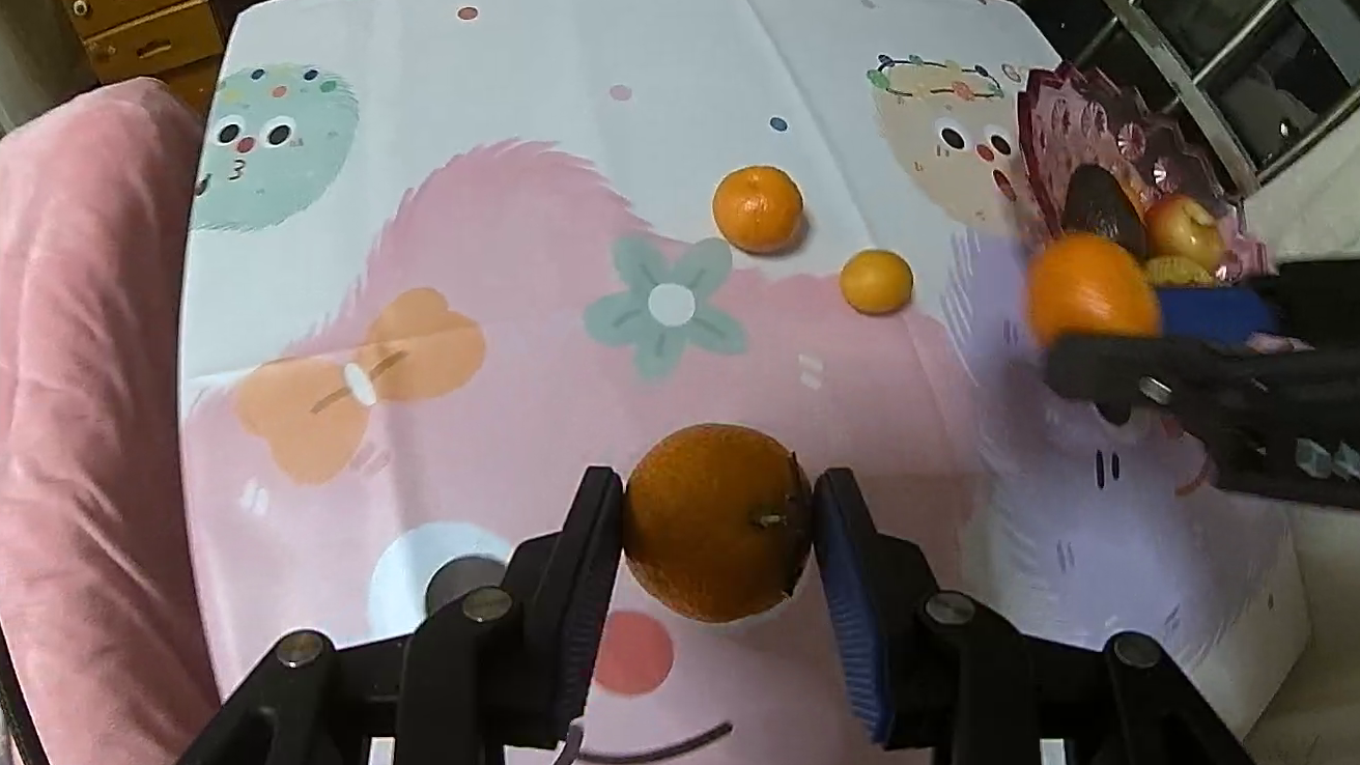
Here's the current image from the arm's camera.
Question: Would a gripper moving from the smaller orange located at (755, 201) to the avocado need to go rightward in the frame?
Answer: yes

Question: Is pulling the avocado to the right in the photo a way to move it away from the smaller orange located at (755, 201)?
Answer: yes

